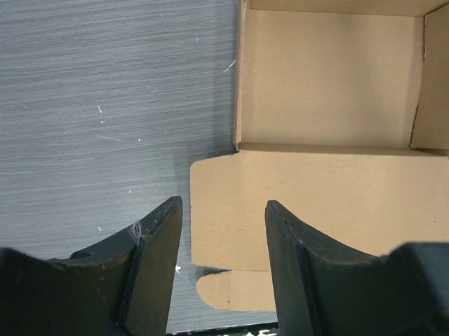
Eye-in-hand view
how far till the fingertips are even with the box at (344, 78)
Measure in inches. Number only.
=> 9.8
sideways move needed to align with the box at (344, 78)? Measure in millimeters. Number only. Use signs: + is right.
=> 163
